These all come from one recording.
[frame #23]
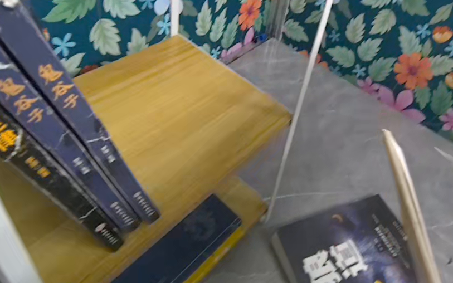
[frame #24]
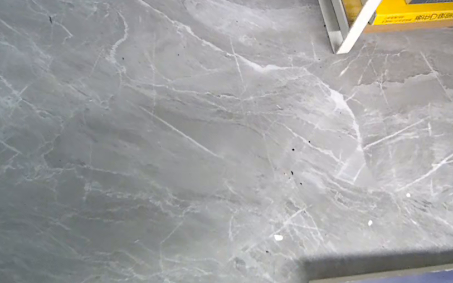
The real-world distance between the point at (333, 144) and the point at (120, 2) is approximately 7.7 inches.
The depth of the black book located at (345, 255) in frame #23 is 21.3 inches.
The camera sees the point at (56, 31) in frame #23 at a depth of 21.9 inches.
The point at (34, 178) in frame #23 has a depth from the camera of 8.2 inches.
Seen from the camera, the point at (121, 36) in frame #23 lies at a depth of 25.3 inches.
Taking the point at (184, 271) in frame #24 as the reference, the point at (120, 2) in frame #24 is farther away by 2.2 inches.
